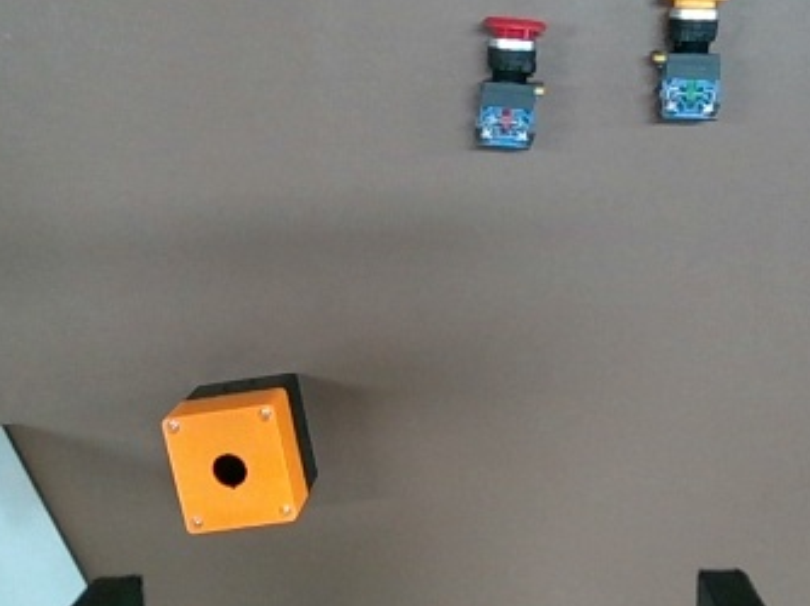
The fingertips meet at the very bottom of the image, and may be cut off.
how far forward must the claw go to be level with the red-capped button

41.1 centimeters forward.

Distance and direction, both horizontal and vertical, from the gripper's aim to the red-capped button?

2.6 centimeters right and 14.5 centimeters up in the gripper frame.

